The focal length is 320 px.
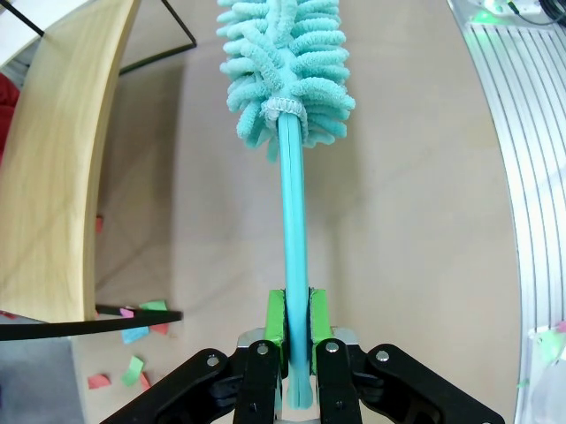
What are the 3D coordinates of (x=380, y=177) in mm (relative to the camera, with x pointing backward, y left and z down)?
(-343, -102, -44)

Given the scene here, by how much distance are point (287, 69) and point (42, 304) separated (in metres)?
0.284

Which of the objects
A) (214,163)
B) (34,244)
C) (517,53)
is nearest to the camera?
(34,244)

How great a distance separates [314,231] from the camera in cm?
34.8

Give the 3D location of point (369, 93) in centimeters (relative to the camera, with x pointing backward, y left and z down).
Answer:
(-36.4, -9.9, -15.2)

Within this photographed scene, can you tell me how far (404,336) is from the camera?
1.005 ft

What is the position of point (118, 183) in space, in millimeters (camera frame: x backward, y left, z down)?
(-426, 250, -51)

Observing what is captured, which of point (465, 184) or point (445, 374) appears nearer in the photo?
point (445, 374)

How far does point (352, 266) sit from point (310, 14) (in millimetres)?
253

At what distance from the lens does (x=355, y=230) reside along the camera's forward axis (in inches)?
13.33

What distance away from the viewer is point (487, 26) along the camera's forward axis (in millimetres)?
486

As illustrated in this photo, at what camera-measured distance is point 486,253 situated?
0.988ft

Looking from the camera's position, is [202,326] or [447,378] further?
[202,326]

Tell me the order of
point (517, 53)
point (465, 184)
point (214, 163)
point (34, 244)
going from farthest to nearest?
point (517, 53), point (214, 163), point (465, 184), point (34, 244)

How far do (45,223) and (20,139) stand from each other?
141 mm

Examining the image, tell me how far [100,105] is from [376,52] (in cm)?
33.4

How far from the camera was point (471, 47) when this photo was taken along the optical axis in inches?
19.40

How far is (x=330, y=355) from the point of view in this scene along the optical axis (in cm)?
9.9

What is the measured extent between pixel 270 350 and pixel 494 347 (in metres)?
0.307

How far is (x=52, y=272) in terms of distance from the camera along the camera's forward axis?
228mm

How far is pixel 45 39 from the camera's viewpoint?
12.60 inches

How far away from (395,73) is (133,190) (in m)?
0.384

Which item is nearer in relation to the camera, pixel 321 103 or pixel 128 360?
pixel 321 103
